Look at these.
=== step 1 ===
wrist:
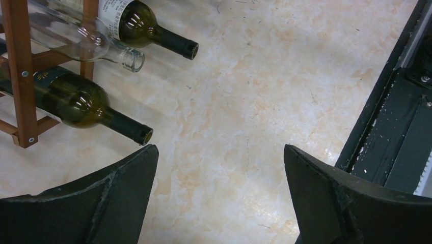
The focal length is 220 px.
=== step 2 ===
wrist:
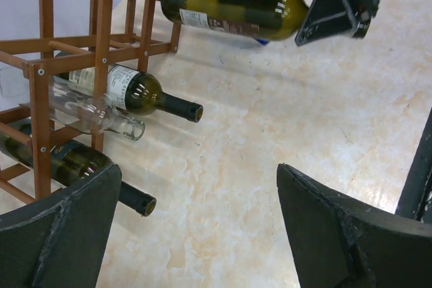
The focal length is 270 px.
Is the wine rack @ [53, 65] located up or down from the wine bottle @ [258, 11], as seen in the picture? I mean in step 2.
Down
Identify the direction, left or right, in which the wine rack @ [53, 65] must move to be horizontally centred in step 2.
Right
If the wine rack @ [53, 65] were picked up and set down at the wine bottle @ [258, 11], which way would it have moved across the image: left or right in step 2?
Right
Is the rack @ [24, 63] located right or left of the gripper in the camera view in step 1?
Left
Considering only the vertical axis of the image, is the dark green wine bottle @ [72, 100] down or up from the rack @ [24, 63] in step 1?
Down
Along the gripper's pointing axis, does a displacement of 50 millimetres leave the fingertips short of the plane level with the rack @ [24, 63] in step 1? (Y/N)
Y
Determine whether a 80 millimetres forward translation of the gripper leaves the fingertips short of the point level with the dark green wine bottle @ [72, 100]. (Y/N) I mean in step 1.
Y
